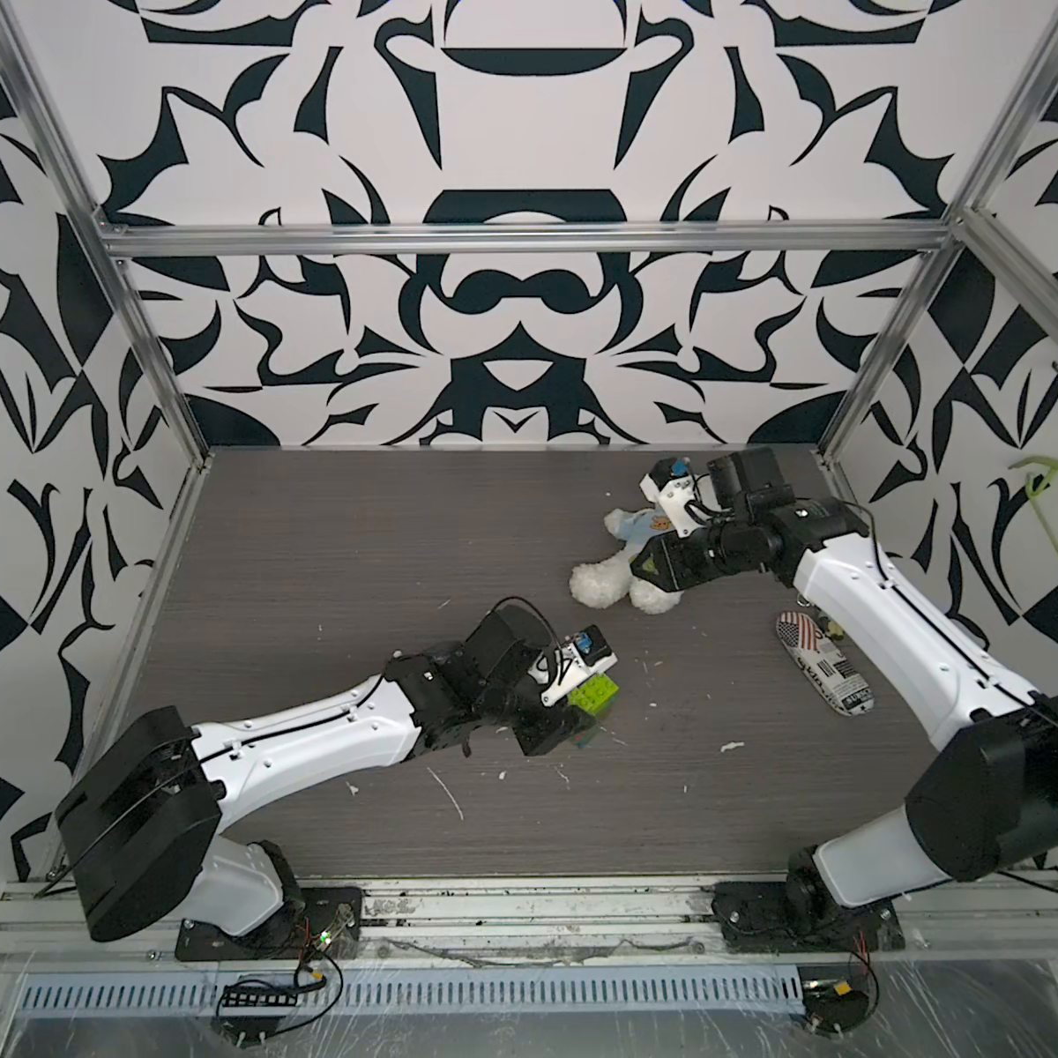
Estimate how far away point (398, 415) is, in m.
1.219
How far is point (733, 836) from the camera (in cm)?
82.3
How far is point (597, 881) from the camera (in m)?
0.792
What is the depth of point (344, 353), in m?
1.119
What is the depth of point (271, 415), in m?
1.210
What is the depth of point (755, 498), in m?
0.649
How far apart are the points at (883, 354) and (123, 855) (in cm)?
120.2
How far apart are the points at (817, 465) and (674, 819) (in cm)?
73.1
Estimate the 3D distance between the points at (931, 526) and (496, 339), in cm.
72.8
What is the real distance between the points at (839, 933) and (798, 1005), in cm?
9.7
